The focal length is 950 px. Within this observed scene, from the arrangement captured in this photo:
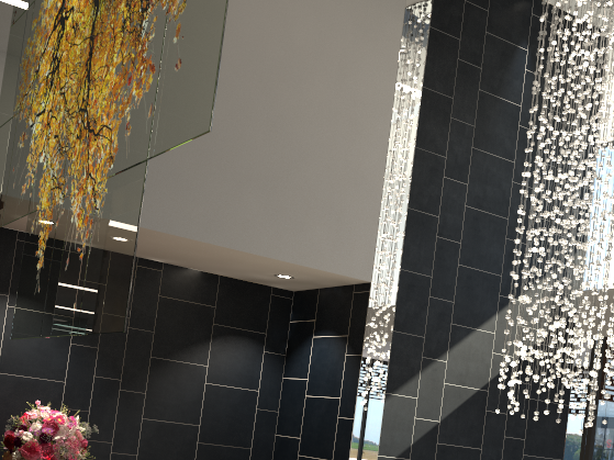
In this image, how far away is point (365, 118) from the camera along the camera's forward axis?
847 centimetres

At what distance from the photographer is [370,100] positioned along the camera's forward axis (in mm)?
8528

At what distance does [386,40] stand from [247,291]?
260 centimetres

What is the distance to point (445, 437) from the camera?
8572 mm

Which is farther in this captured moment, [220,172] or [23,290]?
[220,172]

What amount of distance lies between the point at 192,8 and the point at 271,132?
4.89m

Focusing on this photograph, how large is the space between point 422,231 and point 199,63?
5.94 metres

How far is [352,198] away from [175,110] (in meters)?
5.35

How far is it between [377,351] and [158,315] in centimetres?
201

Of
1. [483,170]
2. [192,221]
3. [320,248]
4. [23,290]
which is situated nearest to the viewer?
[23,290]

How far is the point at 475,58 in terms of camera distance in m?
9.24

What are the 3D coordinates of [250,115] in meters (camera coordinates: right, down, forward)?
(-0.45, -0.90, 7.86)

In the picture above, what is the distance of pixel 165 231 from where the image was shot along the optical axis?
7330mm

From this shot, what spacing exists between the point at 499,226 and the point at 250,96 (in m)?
2.84

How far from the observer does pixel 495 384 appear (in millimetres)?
8973

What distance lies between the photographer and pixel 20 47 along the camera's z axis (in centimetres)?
499

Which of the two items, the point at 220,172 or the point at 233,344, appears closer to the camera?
the point at 220,172

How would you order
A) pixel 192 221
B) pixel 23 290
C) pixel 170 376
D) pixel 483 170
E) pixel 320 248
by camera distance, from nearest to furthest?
pixel 23 290 → pixel 192 221 → pixel 320 248 → pixel 170 376 → pixel 483 170

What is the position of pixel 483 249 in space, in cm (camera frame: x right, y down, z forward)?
(168, 20, 906)

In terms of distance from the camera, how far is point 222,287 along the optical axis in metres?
8.98

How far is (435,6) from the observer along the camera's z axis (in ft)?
29.7

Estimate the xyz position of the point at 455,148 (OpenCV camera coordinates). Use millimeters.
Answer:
(1372, -730, 9000)

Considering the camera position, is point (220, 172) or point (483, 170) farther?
point (483, 170)
